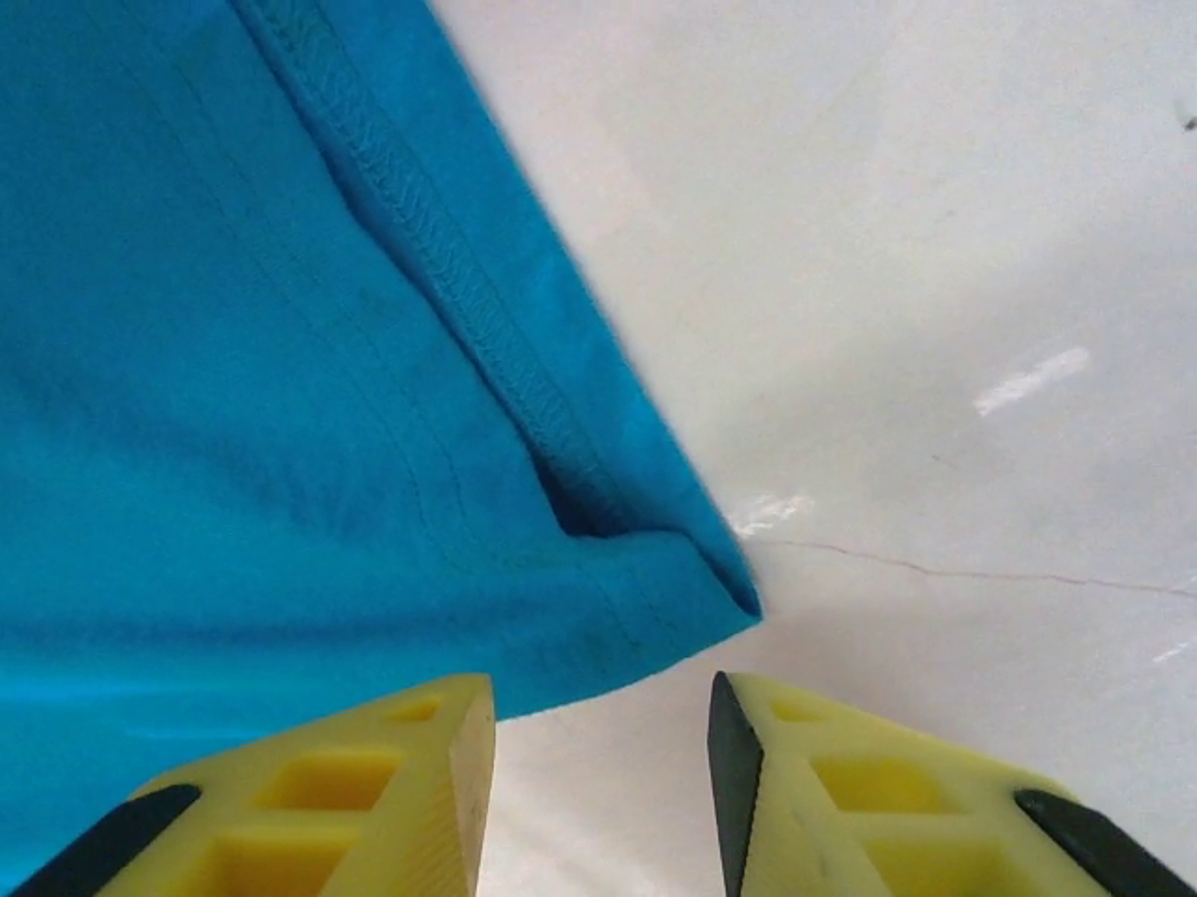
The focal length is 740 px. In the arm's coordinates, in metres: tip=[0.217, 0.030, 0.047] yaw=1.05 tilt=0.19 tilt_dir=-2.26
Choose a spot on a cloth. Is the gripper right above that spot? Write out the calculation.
Cloth: at (339, 453)
Going straight down, the gripper lands at: (641, 565)
Offset right in the picture ~ -0.053 m
Offset up in the picture ~ 0.016 m
Picture right, in the arm's axes = (cos(yaw), sin(yaw)) = (cos(1.05), sin(1.05)) = (0.498, 0.867)
Picture up, in the arm's axes = (-sin(yaw), cos(yaw)) = (-0.867, 0.498)
Move = offset right * picture right + offset up * picture up = -0.053 * (0.498, 0.867) + 0.016 * (-0.867, 0.498) = (-0.040, -0.038) m
Goal = tip + move = (0.217, 0.030) + (-0.040, -0.038) = (0.177, -0.008) m
Length of the move = sqrt((-0.040)**2 + (-0.038)**2) = 0.055 m
Lined up (within 0.02 m)? 0.055 >= 0.02, so no
